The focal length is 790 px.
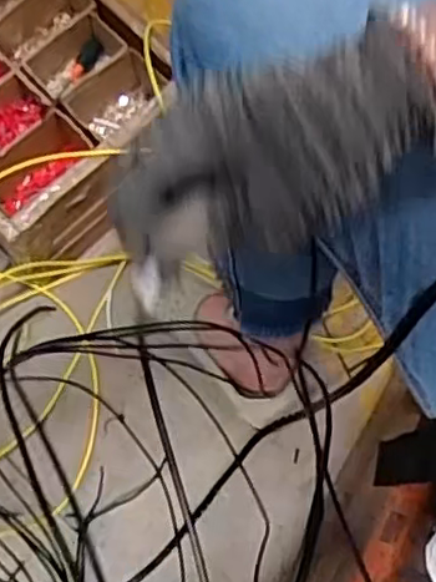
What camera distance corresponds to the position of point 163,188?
30.0cm

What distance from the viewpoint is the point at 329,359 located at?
0.786 m

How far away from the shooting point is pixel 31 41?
0.842 metres

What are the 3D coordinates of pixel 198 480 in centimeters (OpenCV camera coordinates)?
(-1.9, 18.3, 74.6)

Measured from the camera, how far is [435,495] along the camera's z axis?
1.605 ft

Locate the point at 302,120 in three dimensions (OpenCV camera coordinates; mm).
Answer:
(29, -59, 279)

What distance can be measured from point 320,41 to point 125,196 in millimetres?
154

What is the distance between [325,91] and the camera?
285 millimetres

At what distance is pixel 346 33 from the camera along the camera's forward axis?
39.5cm

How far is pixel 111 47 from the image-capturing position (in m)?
0.824

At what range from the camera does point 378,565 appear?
1.593 feet

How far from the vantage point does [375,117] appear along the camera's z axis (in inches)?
11.06

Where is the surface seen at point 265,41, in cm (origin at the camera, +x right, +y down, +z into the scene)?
(2.4, -12.4, 40.4)
